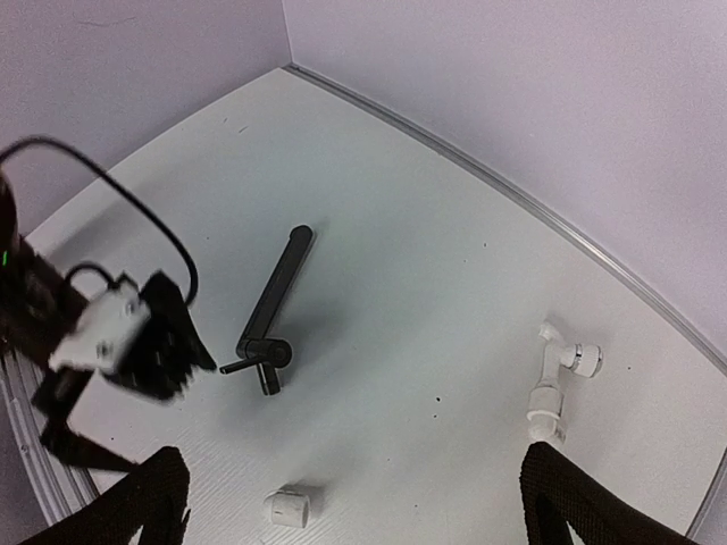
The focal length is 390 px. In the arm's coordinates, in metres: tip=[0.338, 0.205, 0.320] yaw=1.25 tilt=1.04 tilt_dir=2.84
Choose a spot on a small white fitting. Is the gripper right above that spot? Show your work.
Small white fitting: at (286, 505)
Spot straight below the gripper: (371, 492)
Error right in the image ≈ -0.077 m
Error up in the image ≈ -0.015 m
Image right, in the arm's axes = (cos(yaw), sin(yaw)) = (cos(1.25), sin(1.25)) = (0.315, 0.949)
Image up, in the arm's axes = (-sin(yaw), cos(yaw)) = (-0.949, 0.315)
Move = error right * image right + error up * image up = -0.077 * (0.315, 0.949) + (-0.015) * (-0.949, 0.315) = (-0.010, -0.078) m
New position = tip + move = (0.338, 0.205) + (-0.010, -0.078) = (0.328, 0.127) m
Length of the move = sqrt((-0.010)^2 + (-0.078)^2) = 0.079 m
Lined up (within 0.02 m)? 0.079 >= 0.02, so no
